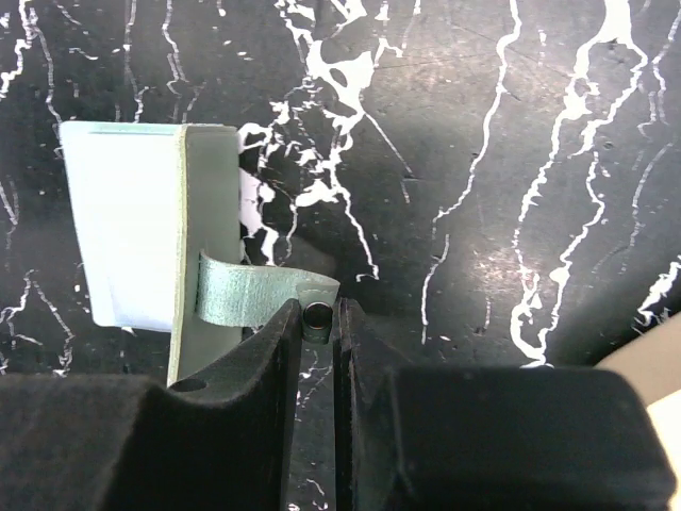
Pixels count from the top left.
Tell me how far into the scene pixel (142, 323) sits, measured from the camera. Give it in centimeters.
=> around 21.0 centimeters
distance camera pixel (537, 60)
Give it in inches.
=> around 6.2 inches
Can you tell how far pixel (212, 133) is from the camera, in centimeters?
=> around 16.2 centimeters
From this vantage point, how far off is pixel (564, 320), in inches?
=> around 7.3 inches
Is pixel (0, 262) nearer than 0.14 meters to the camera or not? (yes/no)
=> no
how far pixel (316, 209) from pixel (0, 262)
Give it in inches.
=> around 7.3 inches
